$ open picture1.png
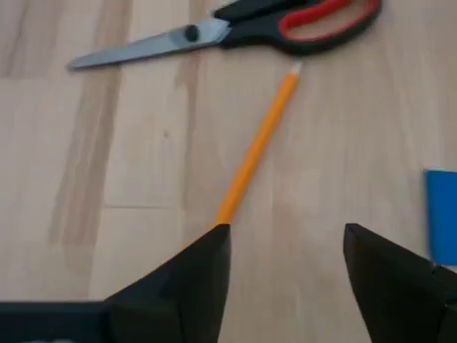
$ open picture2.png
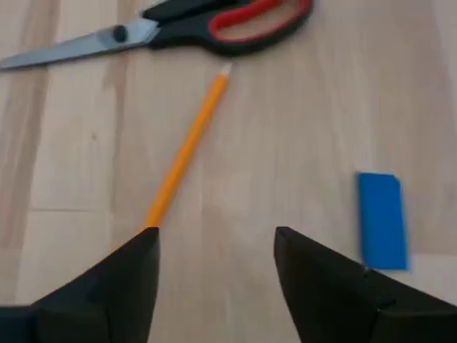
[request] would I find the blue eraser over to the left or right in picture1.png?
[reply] Right
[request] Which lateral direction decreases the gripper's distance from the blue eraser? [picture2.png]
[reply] Right
